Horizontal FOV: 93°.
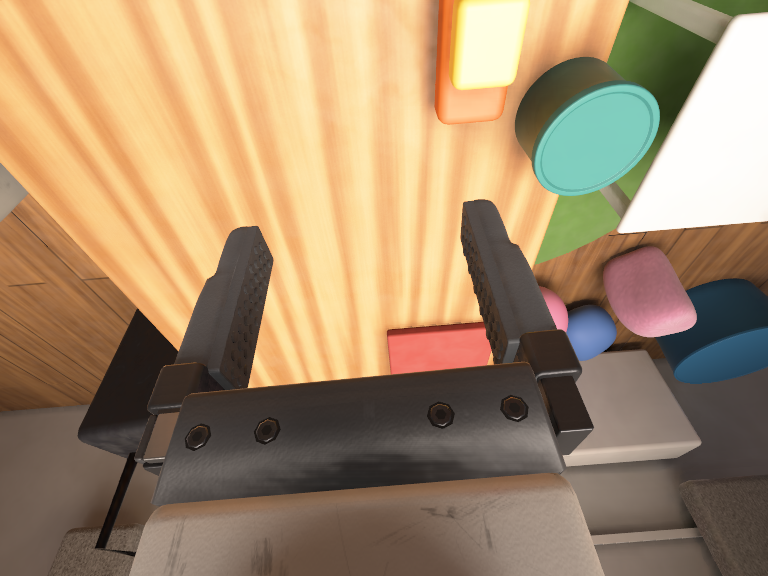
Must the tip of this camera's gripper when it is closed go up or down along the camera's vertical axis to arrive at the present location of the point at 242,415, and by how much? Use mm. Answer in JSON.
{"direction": "down", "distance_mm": 44}

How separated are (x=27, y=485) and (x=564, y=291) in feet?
8.538

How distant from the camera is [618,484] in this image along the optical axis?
5.209 ft

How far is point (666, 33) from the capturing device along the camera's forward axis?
0.787m

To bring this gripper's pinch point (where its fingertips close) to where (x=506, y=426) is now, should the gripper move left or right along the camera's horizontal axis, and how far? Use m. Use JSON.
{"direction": "right", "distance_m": 0.028}

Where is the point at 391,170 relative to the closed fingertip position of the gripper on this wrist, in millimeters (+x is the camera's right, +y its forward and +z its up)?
(16, 269, 108)

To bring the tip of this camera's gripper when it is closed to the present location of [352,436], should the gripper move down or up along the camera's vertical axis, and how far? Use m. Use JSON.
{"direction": "down", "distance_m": 0.046}

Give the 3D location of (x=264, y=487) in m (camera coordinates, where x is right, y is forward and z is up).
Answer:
(-0.020, 0.060, -0.033)

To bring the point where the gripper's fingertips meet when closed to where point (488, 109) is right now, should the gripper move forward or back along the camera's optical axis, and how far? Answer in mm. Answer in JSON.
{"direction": "forward", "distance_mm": 190}

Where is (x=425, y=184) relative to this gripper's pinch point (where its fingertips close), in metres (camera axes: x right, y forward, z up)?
(0.054, 0.285, 0.097)

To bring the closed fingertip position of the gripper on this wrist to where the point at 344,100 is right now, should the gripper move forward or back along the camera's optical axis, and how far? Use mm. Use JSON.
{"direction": "forward", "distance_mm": 211}

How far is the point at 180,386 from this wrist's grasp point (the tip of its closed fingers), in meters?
0.073

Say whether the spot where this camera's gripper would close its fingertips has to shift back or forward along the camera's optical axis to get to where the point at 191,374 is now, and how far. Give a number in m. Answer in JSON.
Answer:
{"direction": "back", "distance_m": 0.044}

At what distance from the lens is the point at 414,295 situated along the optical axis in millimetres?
563

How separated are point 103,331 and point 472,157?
1695mm

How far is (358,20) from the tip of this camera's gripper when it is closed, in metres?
0.256

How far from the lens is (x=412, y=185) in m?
0.414

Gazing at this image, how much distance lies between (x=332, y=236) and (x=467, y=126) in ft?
0.665

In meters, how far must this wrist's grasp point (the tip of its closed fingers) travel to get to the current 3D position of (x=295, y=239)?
0.354

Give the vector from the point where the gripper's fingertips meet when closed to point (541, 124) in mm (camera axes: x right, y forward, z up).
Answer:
(143, 186, 121)
